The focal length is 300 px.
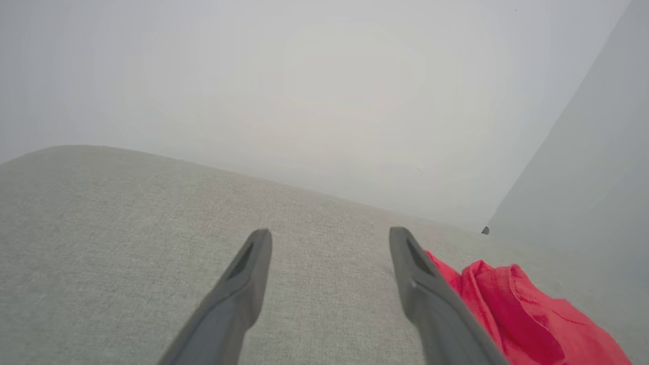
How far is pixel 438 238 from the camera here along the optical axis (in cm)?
40.3

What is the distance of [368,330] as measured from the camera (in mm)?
237

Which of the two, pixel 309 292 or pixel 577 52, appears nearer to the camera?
pixel 309 292

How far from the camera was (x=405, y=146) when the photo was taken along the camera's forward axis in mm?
649

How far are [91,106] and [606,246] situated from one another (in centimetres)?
135.9

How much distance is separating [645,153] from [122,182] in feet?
3.48

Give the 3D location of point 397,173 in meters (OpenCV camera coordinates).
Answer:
(0.167, -0.022, 0.681)

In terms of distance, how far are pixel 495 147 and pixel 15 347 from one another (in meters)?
0.77

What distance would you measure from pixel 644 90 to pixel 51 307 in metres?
1.02

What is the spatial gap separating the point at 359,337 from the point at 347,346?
0.045 ft

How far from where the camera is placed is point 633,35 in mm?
553

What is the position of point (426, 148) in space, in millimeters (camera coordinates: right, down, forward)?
(223, -76, 651)

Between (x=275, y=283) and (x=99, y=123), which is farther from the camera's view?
(x=99, y=123)

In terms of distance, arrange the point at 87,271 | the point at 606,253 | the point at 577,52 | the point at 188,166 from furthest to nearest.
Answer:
the point at 606,253, the point at 577,52, the point at 188,166, the point at 87,271

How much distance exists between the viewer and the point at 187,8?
516mm

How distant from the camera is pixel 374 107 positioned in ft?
1.99

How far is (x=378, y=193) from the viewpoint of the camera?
706 millimetres

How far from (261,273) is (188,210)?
0.26m

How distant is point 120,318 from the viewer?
0.20 metres

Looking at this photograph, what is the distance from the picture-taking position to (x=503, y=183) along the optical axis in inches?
27.59

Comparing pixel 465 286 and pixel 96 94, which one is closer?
pixel 465 286

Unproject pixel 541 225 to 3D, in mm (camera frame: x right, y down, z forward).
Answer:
(580, 115, 768)

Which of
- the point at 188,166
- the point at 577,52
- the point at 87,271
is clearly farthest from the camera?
the point at 577,52
